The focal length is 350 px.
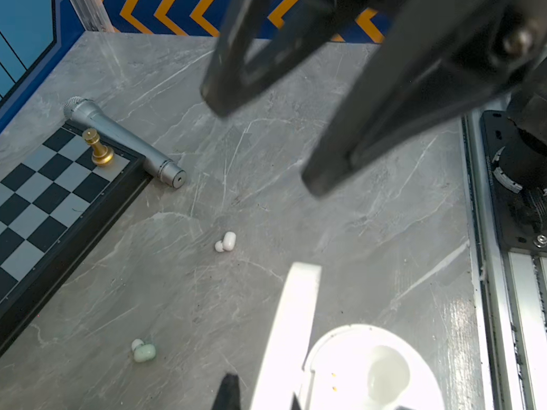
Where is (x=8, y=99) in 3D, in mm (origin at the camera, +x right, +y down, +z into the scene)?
(-471, -175, 601)

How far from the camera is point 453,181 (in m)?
0.451

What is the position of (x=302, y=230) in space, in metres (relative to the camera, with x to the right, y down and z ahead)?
(0.033, 0.028, 0.429)

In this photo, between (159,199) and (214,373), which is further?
(159,199)

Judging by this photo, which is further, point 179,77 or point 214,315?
point 179,77

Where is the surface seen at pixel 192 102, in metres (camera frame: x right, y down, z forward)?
(-0.134, -0.158, 0.567)

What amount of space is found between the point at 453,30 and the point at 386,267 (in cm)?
34.8

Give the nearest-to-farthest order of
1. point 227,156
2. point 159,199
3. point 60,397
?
1. point 60,397
2. point 159,199
3. point 227,156

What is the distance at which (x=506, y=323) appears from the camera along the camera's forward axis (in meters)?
0.363

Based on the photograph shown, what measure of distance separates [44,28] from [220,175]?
49.4cm

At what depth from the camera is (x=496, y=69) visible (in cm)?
10.3

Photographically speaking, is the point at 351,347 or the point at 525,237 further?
the point at 525,237

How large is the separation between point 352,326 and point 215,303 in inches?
11.44

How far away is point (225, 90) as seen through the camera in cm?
11.3

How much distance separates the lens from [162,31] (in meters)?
0.755

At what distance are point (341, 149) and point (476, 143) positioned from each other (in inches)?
18.18

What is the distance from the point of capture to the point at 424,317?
36.9cm

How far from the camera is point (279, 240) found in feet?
1.391

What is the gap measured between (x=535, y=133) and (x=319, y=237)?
23.1 centimetres

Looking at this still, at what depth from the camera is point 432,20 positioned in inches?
2.99

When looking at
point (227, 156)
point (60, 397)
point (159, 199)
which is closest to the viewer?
point (60, 397)

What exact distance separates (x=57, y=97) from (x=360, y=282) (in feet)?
1.891

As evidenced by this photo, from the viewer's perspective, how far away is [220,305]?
38.8 cm
